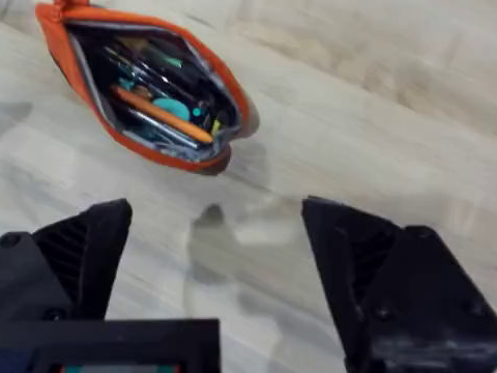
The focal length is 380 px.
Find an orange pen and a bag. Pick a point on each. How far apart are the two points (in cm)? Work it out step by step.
Orange pen: at (163, 116), depth ≈ 34.9 cm
Bag: at (148, 87), depth ≈ 36.7 cm
Offset across the image ≈ 3.5 cm
Depth offset = 36.7 - 34.9 = 1.8 cm
Total distance = √(offset across the image² + depth offset²) = √(3.5² + 1.8²) = 3.9 cm
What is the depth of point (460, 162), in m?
0.359
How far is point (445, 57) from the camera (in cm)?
36.6
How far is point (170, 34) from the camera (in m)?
0.302
